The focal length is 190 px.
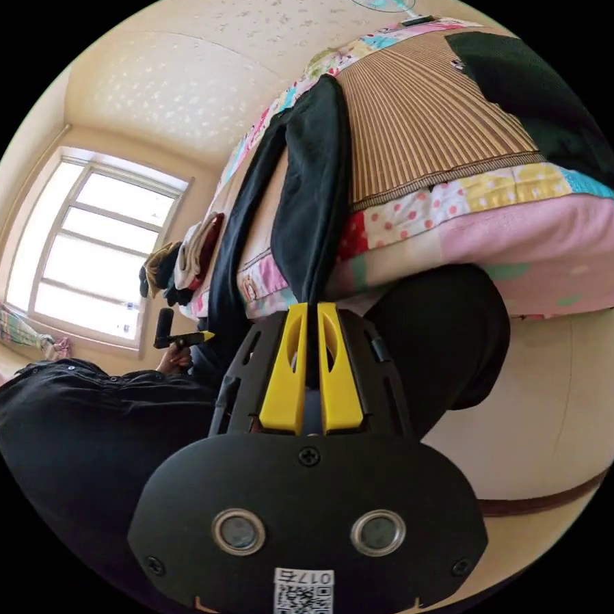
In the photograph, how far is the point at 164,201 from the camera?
1.664m

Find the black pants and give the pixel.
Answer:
[315,173]

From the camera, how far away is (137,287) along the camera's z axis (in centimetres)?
148.2

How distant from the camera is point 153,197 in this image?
61.93 inches

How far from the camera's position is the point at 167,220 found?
1.664m

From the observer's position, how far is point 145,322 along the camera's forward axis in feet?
4.836

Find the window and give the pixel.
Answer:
[98,247]

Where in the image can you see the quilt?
(458, 206)

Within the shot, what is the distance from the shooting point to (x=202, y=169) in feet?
5.600

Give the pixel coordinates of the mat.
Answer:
(418, 118)

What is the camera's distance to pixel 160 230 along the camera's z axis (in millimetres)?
1633
